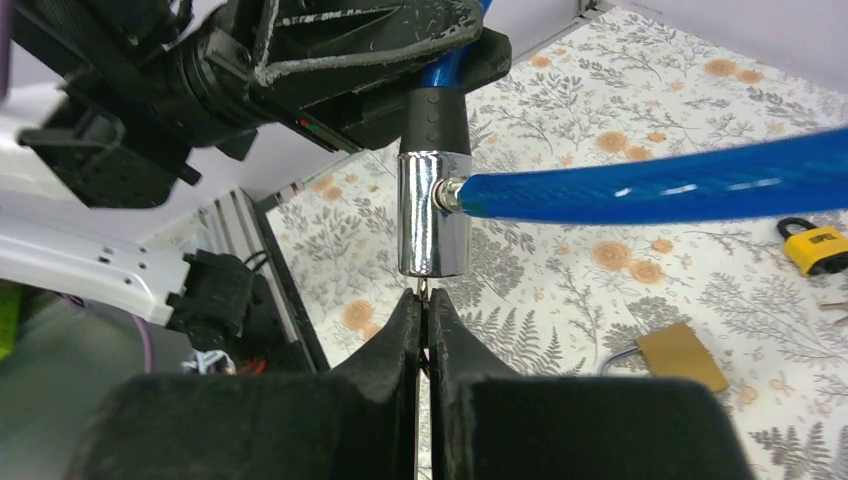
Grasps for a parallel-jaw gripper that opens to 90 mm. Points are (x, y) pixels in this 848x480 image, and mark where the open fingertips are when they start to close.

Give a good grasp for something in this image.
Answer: [[659, 316], [700, 402]]

